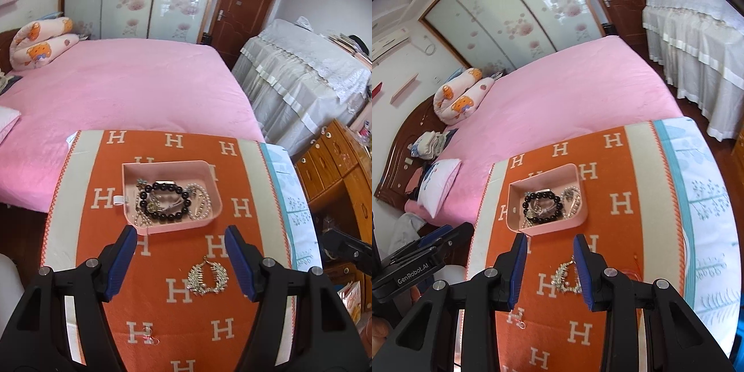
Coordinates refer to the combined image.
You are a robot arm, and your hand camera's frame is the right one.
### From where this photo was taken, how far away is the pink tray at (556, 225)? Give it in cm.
Around 37.2 cm.

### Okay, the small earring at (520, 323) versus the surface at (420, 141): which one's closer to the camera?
The closer one is the small earring at (520, 323).

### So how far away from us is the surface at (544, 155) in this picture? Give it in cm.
About 52.8 cm from the camera.

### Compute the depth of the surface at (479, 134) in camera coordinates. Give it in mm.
Close to 1109 mm.

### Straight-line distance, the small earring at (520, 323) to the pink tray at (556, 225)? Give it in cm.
Straight line: 24.7 cm.

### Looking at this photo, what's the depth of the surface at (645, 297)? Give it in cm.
The depth is 6.4 cm.

